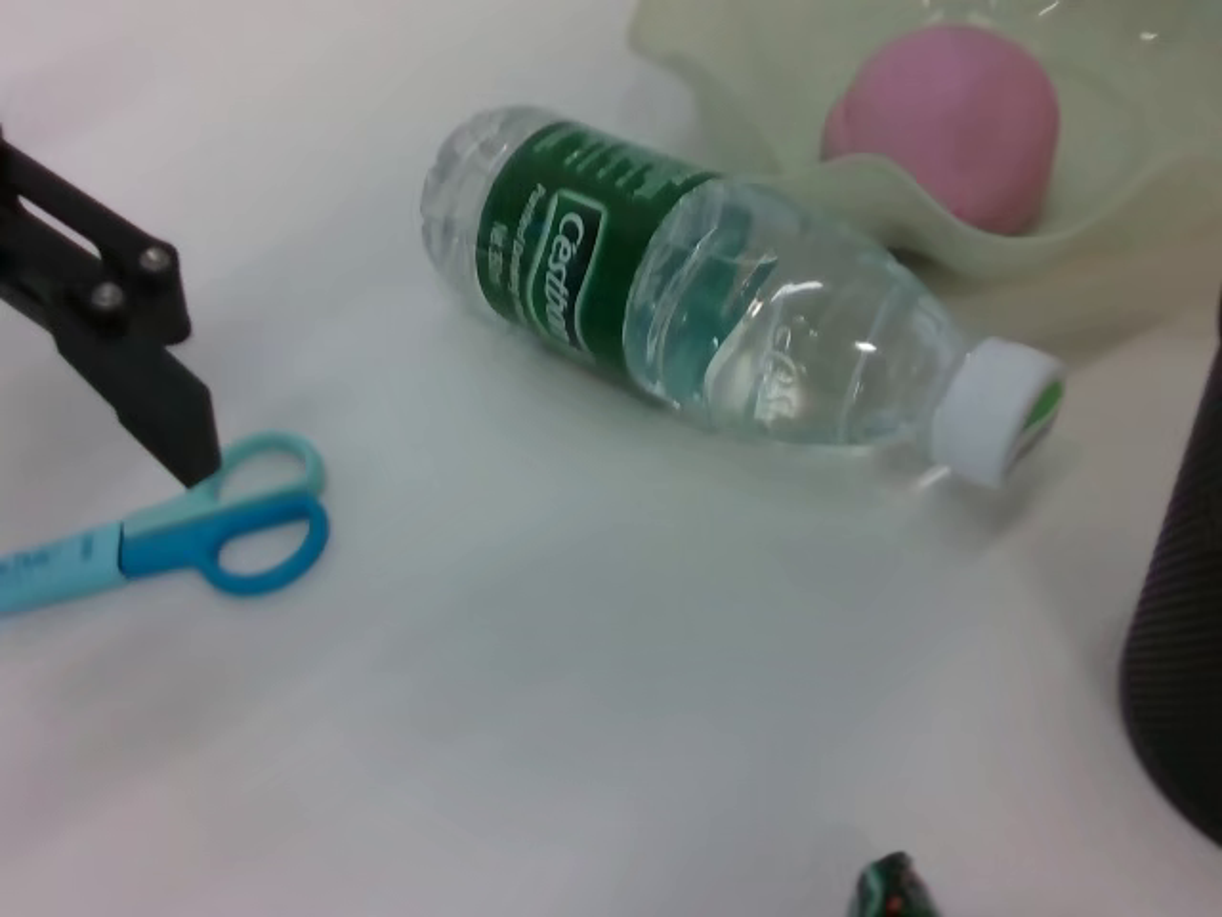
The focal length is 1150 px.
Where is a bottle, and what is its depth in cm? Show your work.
Location: (673, 276)
Edges: (426, 180), (1045, 432)
Span in the image = √((1045 − 426)² + (432 − 180)²) = 668 px
Physical span ≈ 17.8 cm
Depth = focal length × physical span ÷ span in the image = 1150 × 17.8 ÷ 668 = 30.6 cm
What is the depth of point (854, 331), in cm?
26.7
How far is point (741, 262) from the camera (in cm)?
27.4
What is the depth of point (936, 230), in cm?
28.9
